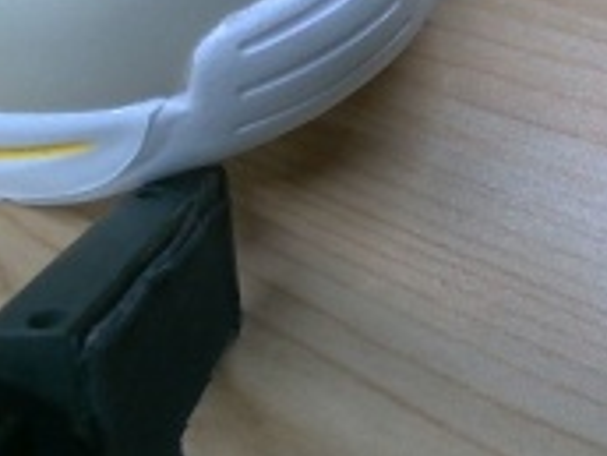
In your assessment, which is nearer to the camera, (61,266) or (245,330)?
(61,266)

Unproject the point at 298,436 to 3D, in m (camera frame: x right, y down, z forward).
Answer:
(0.000, 0.026, 0.100)

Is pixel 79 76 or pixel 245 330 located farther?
pixel 245 330

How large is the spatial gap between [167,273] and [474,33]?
0.070 meters

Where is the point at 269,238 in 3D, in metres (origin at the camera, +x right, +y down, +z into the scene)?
(-0.004, 0.001, 0.112)

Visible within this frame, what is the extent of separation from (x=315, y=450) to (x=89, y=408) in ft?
0.137

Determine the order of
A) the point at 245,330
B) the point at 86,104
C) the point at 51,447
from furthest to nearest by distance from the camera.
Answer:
the point at 245,330 → the point at 86,104 → the point at 51,447

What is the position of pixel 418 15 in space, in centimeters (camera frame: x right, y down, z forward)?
(1.3, -2.4, 8.4)

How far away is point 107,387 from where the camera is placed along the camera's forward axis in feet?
0.213

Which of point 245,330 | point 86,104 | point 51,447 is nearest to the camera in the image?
point 51,447

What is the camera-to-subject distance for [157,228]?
0.077 m

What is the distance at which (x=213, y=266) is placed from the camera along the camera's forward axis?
8.4cm

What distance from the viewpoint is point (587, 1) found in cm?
11.9

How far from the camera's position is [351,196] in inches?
4.43

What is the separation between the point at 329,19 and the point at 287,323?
0.042 metres

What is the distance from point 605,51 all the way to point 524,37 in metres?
0.013

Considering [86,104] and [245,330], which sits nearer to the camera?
[86,104]

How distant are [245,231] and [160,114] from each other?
0.030 meters

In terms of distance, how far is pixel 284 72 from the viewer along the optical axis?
86mm

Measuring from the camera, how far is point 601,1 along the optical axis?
11.9 centimetres

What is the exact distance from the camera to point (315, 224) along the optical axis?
112mm

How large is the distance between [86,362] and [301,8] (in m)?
0.041

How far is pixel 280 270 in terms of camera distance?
110mm
